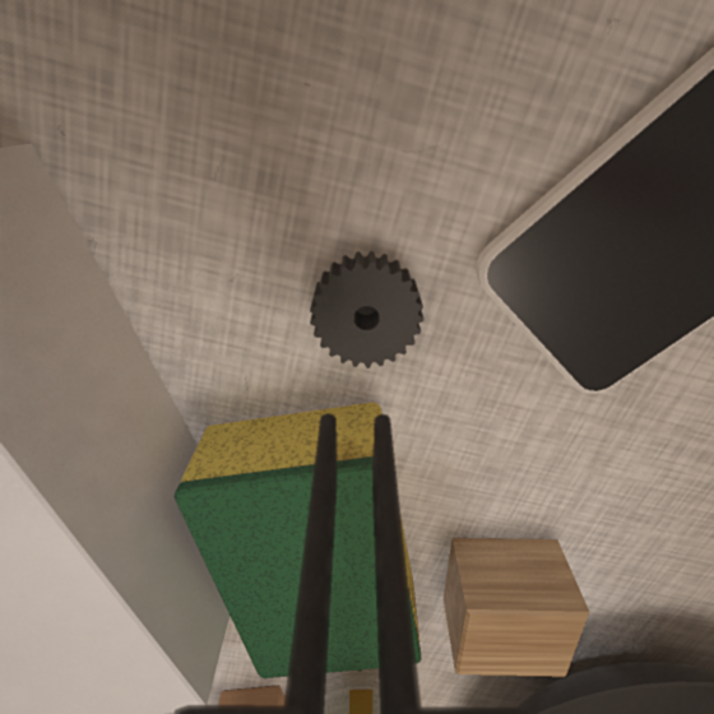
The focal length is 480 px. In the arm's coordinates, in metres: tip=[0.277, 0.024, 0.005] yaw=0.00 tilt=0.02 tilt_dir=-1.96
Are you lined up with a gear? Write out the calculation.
Gear: at (371, 328)
Where the gripper would land: (357, 350)
Gap right in the image ≈ 0.005 m
Gap up in the image ≈ 0.008 m
Image right, in the arm's axes = (cos(yaw), sin(yaw)) = (cos(0.00), sin(0.00)) = (1.000, 0.000)
Image up, in the arm's axes = (-sin(yaw), cos(yaw)) = (0.000, 1.000)
Move = gap right · image right + gap up · image up = 0.005 · (1.000, 0.000) + 0.008 · (0.000, 1.000) = (0.005, 0.008) m
New position = tip + move = (0.277, 0.024) + (0.005, 0.008) = (0.282, 0.032) m
Distance to move = √(0.005² + 0.008²) = 0.009 m
Lined up (within 0.02 m)? 0.009 < 0.02, so yes
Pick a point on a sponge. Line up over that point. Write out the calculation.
Sponge: at (265, 531)
Where the gripper would land: (357, 350)
Gap right in the image ≈ -0.029 m
Gap up in the image ≈ -0.055 m
Image right, in the arm's axes = (cos(yaw), sin(yaw)) = (cos(0.00), sin(0.00)) = (1.000, 0.000)
Image up, in the arm's axes = (-sin(yaw), cos(yaw)) = (0.000, 1.000)
Move = gap right · image right + gap up · image up = -0.029 · (1.000, 0.000) + (-0.055) · (0.000, 1.000) = (-0.029, -0.055) m
New position = tip + move = (0.277, 0.024) + (-0.029, -0.055) = (0.248, -0.031) m
Distance to move = √((-0.029)² + (-0.055)²) = 0.062 m
Already lined up (within 0.02 m)? 0.062 ≥ 0.02, so no
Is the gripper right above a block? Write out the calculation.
Block: at (511, 607)
Where the gripper would land: (357, 350)
Gap right in the image ≈ 0.061 m
Gap up in the image ≈ -0.097 m
Image right, in the arm's axes = (cos(yaw), sin(yaw)) = (cos(0.00), sin(0.00)) = (1.000, 0.000)
Image up, in the arm's axes = (-sin(yaw), cos(yaw)) = (0.000, 1.000)
Move = gap right · image right + gap up · image up = 0.061 · (1.000, 0.000) + (-0.097) · (0.000, 1.000) = (0.061, -0.097) m
New position = tip + move = (0.277, 0.024) + (0.061, -0.097) = (0.338, -0.073) m
Distance to move = √(0.061² + (-0.097)²) = 0.115 m
Lined up (within 0.02 m)? 0.115 ≥ 0.02, so no
